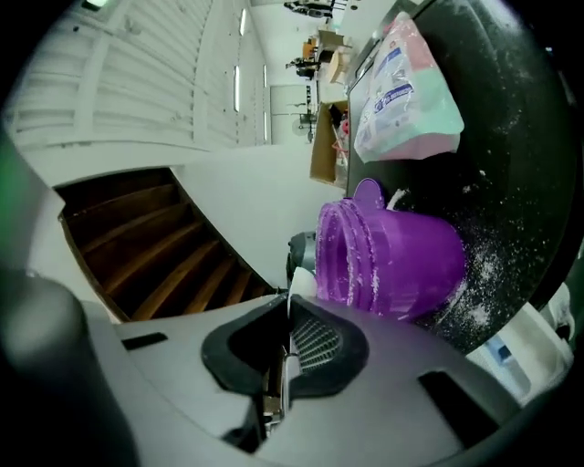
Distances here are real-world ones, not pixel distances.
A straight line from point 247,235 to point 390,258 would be one hundred sixty-one centimetres long.
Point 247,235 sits one hundred fifty-eight centimetres from the camera.
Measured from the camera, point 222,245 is one hundred fifty-three centimetres away.
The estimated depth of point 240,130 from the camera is three hundred thirteen centimetres.
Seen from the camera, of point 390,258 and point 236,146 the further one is point 236,146.
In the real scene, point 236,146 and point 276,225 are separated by two hundred ninety centimetres, point to point.
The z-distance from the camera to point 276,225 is one hundred fifty-eight centimetres.
